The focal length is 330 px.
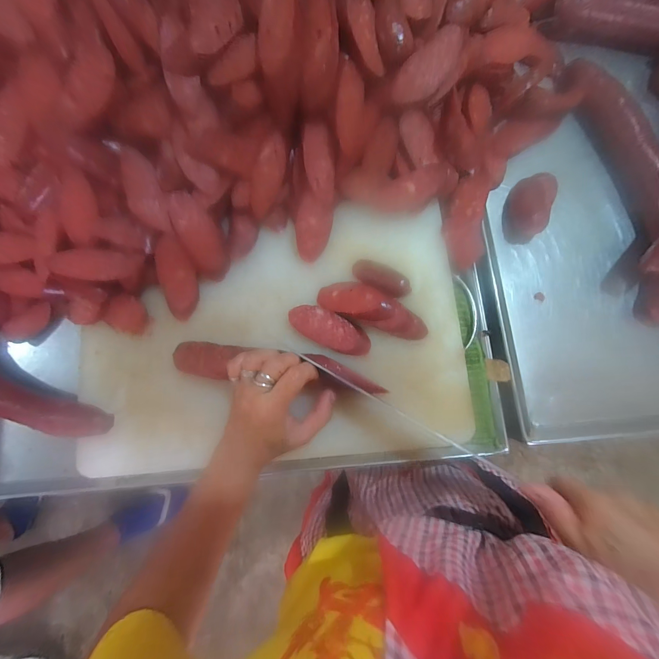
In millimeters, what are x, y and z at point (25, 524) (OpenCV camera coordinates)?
(-1067, 685, 1150)

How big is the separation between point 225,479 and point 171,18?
44.2cm

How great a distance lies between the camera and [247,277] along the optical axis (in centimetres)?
39.3

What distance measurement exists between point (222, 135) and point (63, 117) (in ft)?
0.474

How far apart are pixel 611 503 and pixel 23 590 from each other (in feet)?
4.144

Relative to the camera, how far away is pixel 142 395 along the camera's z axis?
38.4 centimetres

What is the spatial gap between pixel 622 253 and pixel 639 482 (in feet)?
3.959

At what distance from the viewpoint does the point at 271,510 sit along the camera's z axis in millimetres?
1166

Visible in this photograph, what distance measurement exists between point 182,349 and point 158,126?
23.6 centimetres

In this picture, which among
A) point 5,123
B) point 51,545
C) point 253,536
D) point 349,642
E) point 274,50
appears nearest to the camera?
point 349,642

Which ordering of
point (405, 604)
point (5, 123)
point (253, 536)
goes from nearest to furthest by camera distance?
point (405, 604), point (5, 123), point (253, 536)

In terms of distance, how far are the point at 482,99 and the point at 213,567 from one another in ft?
1.857

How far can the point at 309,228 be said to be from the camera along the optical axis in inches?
15.07

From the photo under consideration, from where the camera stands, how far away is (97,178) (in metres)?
0.350

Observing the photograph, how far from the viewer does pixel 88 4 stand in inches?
11.84

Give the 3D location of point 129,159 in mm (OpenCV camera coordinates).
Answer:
(-216, -184, 355)

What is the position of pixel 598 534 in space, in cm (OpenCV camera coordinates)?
(19.0, 14.4, 23.1)

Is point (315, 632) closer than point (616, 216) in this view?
Yes

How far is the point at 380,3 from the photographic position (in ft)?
1.073

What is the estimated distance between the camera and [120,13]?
304 millimetres

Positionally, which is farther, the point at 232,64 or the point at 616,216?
the point at 616,216

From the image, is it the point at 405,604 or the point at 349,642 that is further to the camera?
the point at 405,604

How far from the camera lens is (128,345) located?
1.274 feet
